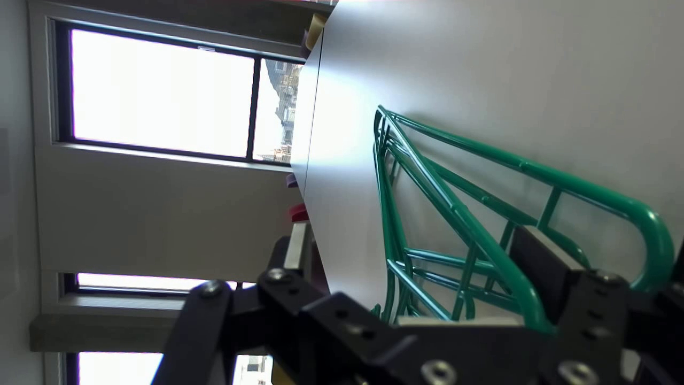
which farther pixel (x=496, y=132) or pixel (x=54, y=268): pixel (x=54, y=268)
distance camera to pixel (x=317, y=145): 1.3 meters
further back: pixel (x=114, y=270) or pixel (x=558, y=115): pixel (x=114, y=270)
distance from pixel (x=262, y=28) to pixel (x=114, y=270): 2.5 meters
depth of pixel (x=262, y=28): 3.0 meters
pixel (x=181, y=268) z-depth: 3.5 meters
